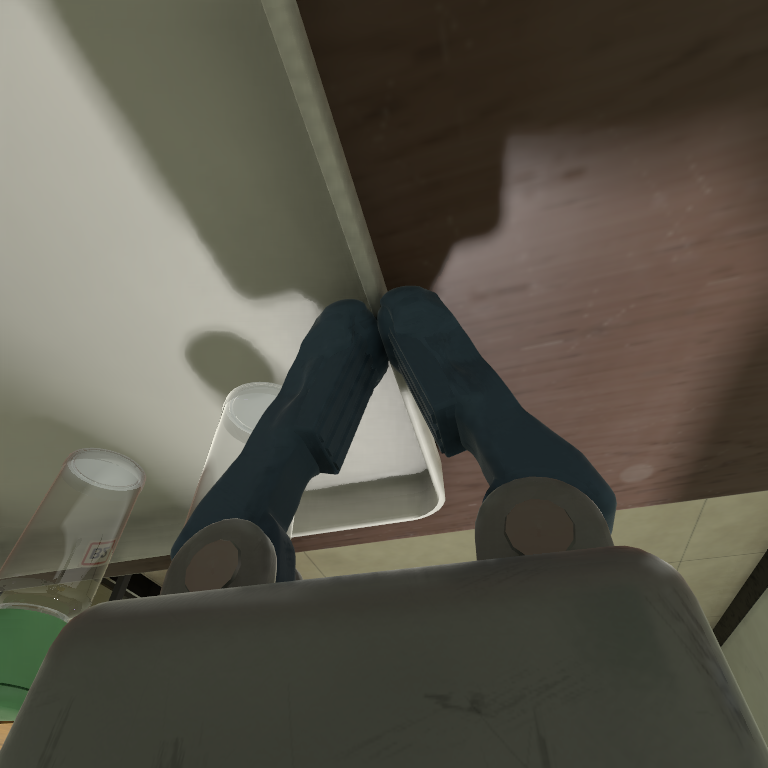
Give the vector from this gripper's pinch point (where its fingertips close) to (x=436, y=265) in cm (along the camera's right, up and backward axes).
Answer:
(1.5, 1.8, -0.8)

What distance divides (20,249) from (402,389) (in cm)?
11.0

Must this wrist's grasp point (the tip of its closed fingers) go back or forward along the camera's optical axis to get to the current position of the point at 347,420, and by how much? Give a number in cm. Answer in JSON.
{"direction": "back", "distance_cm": 2.0}

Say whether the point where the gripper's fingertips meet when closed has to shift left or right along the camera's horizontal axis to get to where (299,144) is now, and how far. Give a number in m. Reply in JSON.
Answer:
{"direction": "left", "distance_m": 0.019}

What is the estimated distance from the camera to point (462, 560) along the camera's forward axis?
6.725 feet

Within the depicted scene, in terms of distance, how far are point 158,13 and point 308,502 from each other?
0.169 m

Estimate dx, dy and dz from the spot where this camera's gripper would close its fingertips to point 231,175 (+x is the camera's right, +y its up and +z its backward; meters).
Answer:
(-0.036, 0.034, 0.012)

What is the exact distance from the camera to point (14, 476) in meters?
0.196

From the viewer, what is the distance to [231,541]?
0.075m

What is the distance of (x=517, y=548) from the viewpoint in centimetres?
6.2

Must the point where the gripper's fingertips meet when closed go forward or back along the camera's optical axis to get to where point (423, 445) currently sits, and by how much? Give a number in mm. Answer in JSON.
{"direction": "forward", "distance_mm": 30}

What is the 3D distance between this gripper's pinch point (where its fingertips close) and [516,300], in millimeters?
44

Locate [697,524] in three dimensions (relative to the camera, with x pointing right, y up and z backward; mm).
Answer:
(1255, -562, -1832)

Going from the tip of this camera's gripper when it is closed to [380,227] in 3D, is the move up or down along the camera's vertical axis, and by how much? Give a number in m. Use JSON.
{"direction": "up", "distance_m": 0.026}

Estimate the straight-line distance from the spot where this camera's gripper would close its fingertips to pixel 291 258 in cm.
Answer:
3.1

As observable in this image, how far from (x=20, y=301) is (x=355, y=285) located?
99mm

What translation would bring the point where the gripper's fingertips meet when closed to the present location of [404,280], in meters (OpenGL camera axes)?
(0.006, 0.015, -0.011)

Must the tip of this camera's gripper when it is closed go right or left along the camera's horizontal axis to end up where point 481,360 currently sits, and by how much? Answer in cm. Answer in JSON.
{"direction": "right", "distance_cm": 2.0}

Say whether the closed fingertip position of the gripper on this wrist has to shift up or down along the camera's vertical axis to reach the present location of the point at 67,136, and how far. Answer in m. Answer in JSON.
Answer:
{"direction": "up", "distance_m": 0.040}

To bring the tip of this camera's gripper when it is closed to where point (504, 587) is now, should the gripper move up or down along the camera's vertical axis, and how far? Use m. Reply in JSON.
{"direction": "down", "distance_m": 0.036}
